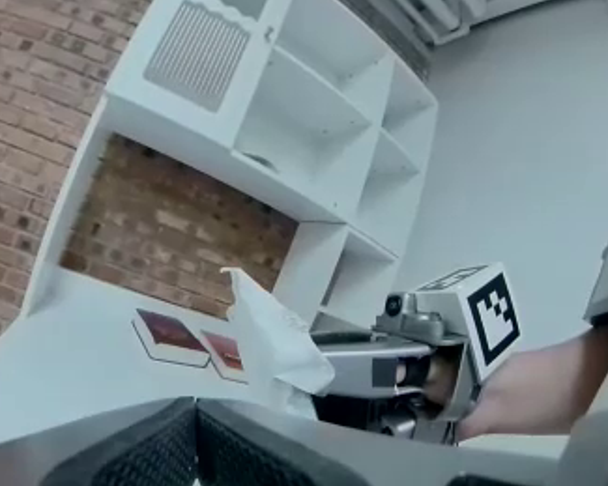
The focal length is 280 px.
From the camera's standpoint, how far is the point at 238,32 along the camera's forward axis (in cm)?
59.9

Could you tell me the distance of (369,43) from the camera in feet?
3.049

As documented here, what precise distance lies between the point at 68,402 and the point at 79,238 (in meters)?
0.574

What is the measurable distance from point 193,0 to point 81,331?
0.819 metres

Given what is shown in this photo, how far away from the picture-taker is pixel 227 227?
3.094 feet

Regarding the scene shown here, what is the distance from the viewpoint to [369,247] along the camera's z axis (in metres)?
0.964

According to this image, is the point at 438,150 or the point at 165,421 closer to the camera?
the point at 165,421

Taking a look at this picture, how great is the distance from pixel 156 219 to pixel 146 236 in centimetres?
6.2

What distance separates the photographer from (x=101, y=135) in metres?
0.549

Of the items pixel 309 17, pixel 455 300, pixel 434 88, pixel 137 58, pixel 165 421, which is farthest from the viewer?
pixel 434 88

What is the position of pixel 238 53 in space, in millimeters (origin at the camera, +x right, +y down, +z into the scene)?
(-124, -454, 603)

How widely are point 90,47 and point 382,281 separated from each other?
1.233 m

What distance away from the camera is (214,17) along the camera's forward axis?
561 millimetres

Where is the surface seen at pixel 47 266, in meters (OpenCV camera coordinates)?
(-0.553, 0.047, 0.449)

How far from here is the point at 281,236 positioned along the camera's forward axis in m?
1.082

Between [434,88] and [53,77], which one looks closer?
[53,77]

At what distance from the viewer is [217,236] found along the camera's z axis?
92.5 cm

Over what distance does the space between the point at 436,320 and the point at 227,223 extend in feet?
2.693

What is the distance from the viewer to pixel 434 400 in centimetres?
20.0

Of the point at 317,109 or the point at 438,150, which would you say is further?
the point at 438,150

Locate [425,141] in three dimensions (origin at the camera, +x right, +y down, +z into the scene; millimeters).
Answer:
(476, -380, 1104)

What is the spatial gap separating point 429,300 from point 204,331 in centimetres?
76.0

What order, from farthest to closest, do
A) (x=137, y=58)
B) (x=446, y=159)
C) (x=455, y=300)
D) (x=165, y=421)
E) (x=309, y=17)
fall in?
(x=446, y=159)
(x=309, y=17)
(x=137, y=58)
(x=455, y=300)
(x=165, y=421)
